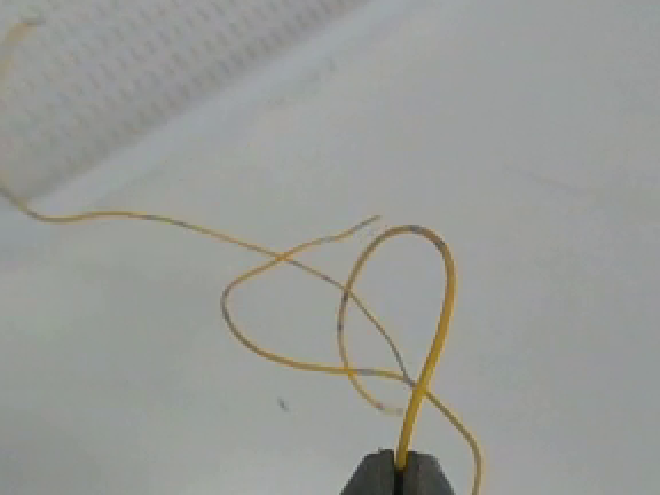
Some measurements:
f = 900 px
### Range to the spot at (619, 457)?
51.9 cm

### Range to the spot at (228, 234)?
50.8 cm

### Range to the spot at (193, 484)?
46.2 cm

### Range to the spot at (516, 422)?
51.1 cm

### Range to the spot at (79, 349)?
47.2 cm

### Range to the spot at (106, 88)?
51.8 cm

